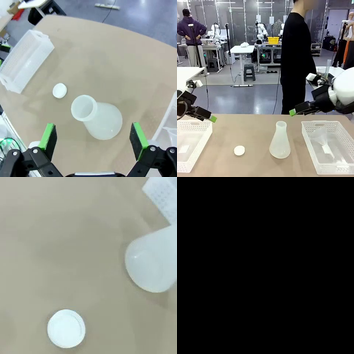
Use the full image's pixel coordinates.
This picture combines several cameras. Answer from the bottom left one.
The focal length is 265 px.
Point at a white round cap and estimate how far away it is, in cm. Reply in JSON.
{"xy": [66, 327], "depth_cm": 36.4}
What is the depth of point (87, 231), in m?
0.43
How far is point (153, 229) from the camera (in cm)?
49.1
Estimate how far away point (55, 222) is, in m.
0.42
